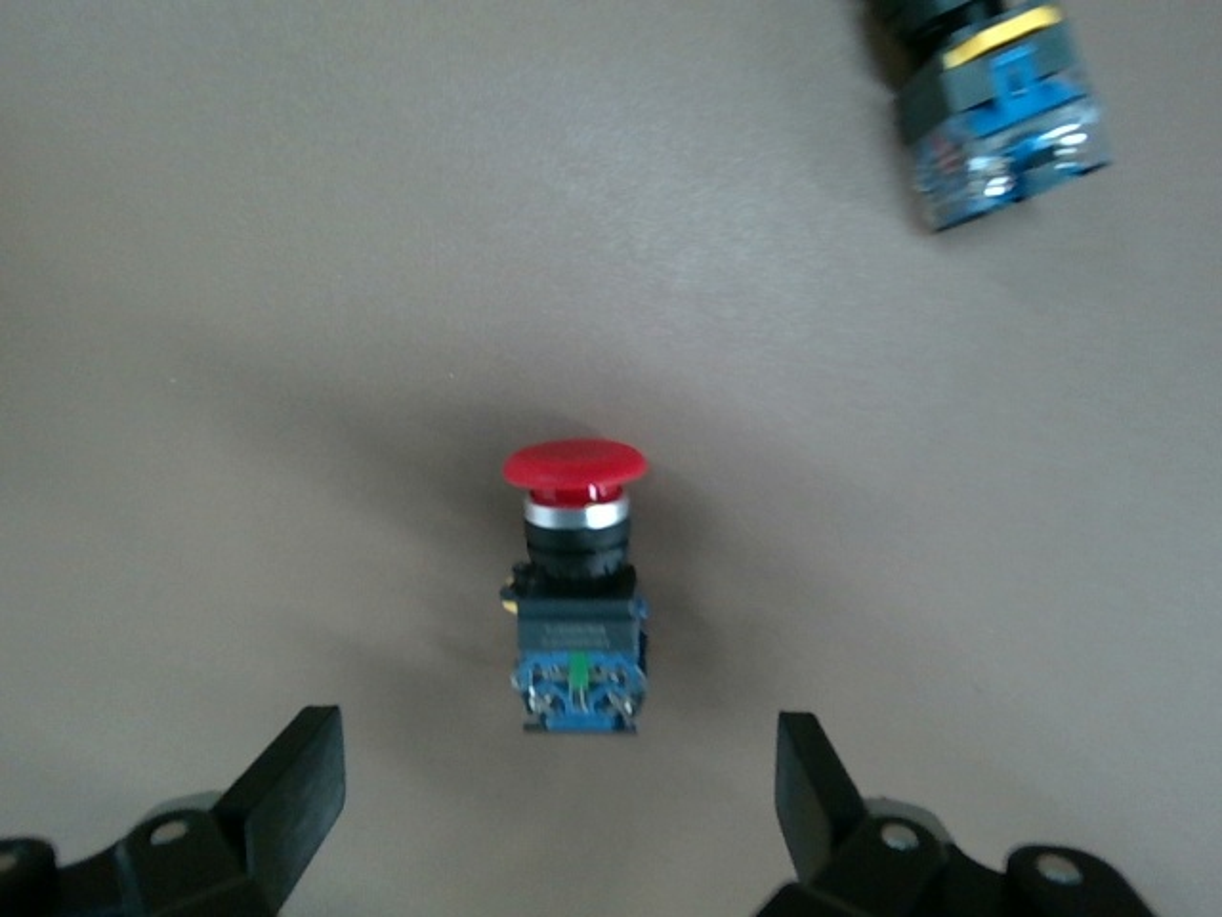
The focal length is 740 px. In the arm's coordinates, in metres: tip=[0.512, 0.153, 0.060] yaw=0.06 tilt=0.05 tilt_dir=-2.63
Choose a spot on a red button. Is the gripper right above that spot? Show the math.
Red button: at (566, 472)
Spot straight below the gripper: (580, 661)
Error right in the picture ≈ -0.002 m
Error up in the picture ≈ 0.052 m
Picture right, in the arm's axes = (cos(yaw), sin(yaw)) = (cos(0.06), sin(0.06)) = (0.998, 0.060)
Picture up, in the arm's axes = (-sin(yaw), cos(yaw)) = (-0.060, 0.998)
Move = error right × picture right + error up × picture up = -0.002 × (0.998, 0.060) + 0.052 × (-0.060, 0.998) = (-0.005, 0.052) m
Goal = tip + move = (0.512, 0.153) + (-0.005, 0.052) = (0.507, 0.205) m
Distance to move = √((-0.005)² + 0.052²) = 0.052 m
Lined up (within 0.02 m)? 0.052 ≥ 0.02, so no
